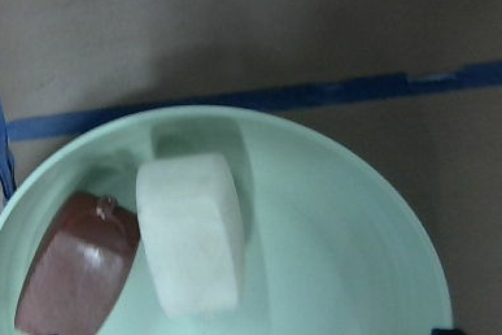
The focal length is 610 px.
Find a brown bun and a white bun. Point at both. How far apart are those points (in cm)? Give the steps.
Brown bun: at (78, 270), depth ≈ 24.3 cm
White bun: at (191, 235), depth ≈ 22.7 cm
Difference in the image plane ≈ 4.8 cm
Depth difference = 24.3 - 22.7 = 1.6 cm
Total distance = √(difference in the image plane² + depth difference²) = √(4.8² + 1.6²) = 5.1 cm
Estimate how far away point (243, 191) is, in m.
0.264
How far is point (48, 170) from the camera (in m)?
0.245
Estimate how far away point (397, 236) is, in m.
0.246
